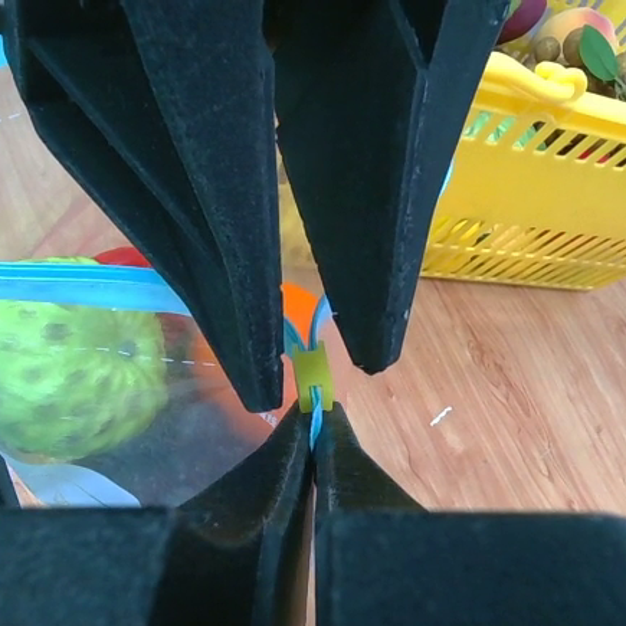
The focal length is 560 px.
In the photo, the yellow basket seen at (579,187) is found to the right of the gripper.
The camera is separated from the yellow basket by 36.1 cm.
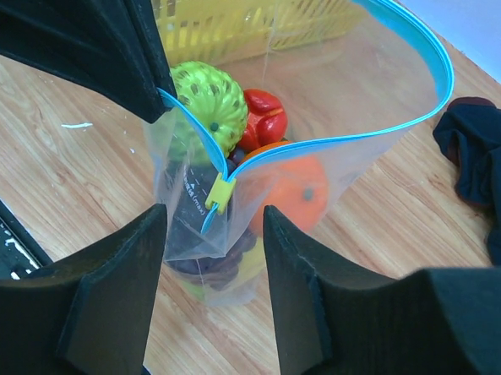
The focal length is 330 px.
In the photo, the yellow basket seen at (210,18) is found to the left of the gripper.
The camera is separated from the yellow basket by 34.9 cm.
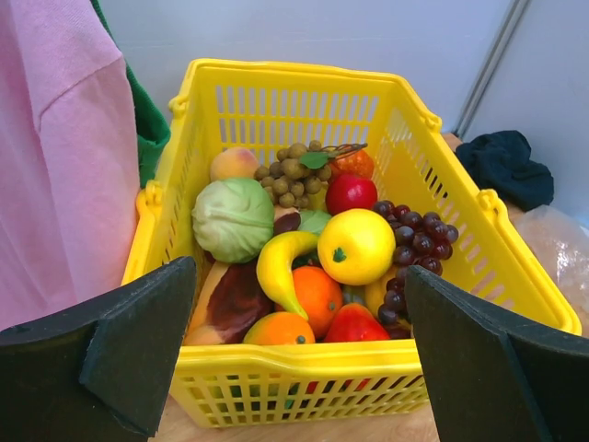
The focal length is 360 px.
In the photo, the food seen at (234,209) is found to the left of the gripper.
The camera is separated from the food seen at (234,209) by 37.6 cm.
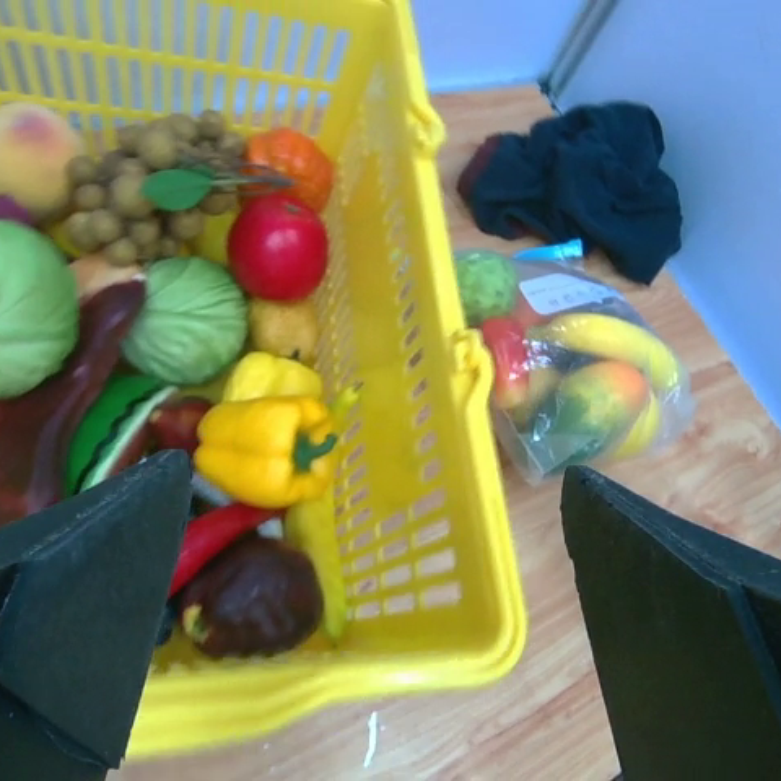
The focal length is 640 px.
In the photo, the yellow basket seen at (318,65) is found to the left of the gripper.
The camera is separated from the yellow basket by 47.0 cm.
